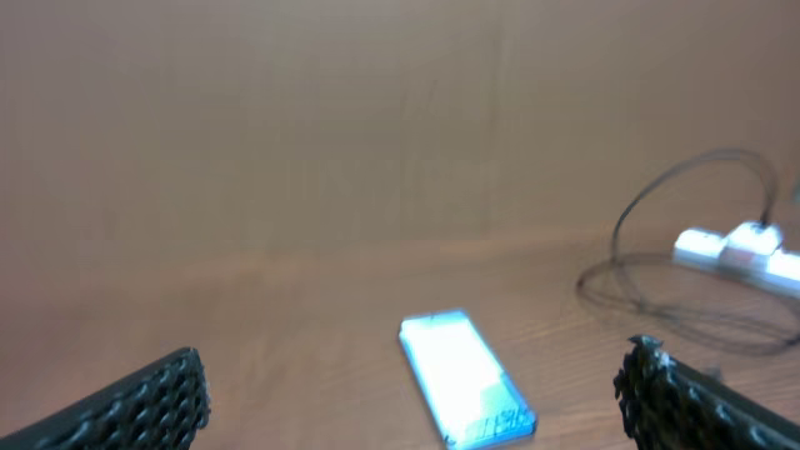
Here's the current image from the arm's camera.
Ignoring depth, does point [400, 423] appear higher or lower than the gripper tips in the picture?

lower

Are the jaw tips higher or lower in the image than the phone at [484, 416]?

higher

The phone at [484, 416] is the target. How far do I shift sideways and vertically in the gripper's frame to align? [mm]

66 to the right / 206 down

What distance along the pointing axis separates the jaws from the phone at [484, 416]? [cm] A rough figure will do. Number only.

15

